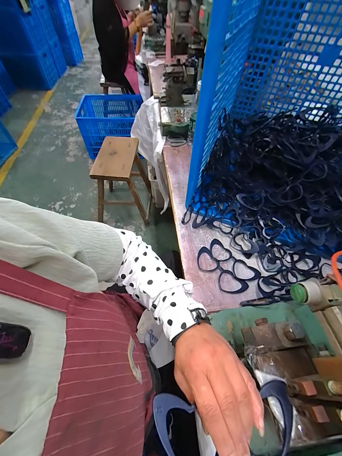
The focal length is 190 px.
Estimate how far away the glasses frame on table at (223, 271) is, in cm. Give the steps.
Edges: (198, 251), (245, 291)
Physical size ~ 15.7 cm
Size in the image = sqrt((245 - 198)**2 + (291 - 251)**2) = 62 px
Distance = focal length * physical size / size in the image = 190 * 15.7 / 62 = 48.1 cm
